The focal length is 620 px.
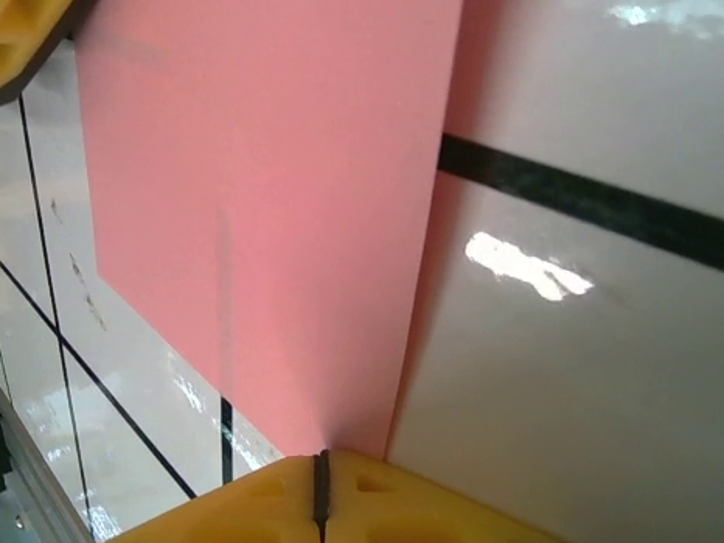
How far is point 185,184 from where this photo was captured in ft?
0.35

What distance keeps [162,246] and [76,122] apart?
0.136 ft

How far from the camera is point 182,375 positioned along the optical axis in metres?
0.13

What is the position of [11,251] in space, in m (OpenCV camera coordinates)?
(-0.129, -0.007, 0.215)

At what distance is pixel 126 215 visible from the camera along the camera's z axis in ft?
0.42

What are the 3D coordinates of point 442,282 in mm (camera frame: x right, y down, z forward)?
(9, 1, 71)

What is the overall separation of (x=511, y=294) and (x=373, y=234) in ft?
0.06

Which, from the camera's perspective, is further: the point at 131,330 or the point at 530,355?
the point at 131,330

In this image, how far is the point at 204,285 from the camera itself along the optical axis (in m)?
0.11

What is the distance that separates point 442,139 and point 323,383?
44mm

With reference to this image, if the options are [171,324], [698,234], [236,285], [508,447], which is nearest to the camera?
[698,234]

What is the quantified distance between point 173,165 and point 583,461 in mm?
81

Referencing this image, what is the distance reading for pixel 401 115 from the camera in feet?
0.22

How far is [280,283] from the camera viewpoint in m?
0.09

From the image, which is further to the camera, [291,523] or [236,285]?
[236,285]

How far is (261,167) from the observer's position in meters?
0.09

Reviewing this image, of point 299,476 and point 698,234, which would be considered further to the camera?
point 299,476

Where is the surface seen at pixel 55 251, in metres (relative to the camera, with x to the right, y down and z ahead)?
(-0.091, -0.006, 0.174)

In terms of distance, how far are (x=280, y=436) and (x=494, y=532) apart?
0.05m

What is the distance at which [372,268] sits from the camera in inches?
3.07

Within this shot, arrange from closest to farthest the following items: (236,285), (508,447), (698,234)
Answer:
1. (698,234)
2. (508,447)
3. (236,285)

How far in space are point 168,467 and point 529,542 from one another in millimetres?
112

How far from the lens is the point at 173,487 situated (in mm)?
155
